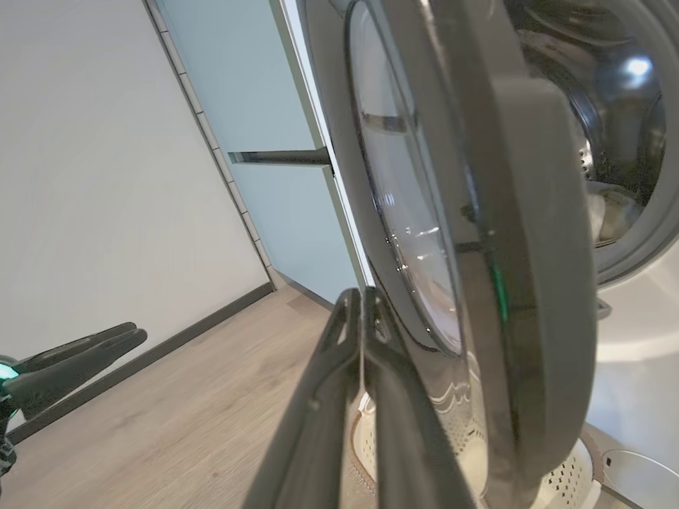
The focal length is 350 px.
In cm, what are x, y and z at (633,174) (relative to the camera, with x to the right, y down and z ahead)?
(23.0, -6.3, 24.9)

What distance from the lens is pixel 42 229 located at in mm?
1080

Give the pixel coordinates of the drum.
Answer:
[619, 106]

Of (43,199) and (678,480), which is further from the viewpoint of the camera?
(43,199)

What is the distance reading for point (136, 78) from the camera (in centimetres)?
110.2

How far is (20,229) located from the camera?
1055mm

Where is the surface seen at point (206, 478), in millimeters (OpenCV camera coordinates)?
(-271, 457, 711)

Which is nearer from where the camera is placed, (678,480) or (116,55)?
(678,480)

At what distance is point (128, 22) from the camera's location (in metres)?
1.055

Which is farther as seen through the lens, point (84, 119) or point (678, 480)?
point (84, 119)

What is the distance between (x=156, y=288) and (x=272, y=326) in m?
0.449

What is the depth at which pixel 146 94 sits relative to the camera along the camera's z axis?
3.685ft

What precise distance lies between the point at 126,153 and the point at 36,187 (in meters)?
0.266

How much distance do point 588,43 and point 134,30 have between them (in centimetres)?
128.0

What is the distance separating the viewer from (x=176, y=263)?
4.176ft

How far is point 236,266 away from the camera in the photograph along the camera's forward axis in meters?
1.370

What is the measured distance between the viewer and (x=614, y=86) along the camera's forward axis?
0.758 ft

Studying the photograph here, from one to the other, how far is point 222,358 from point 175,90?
88.0 cm
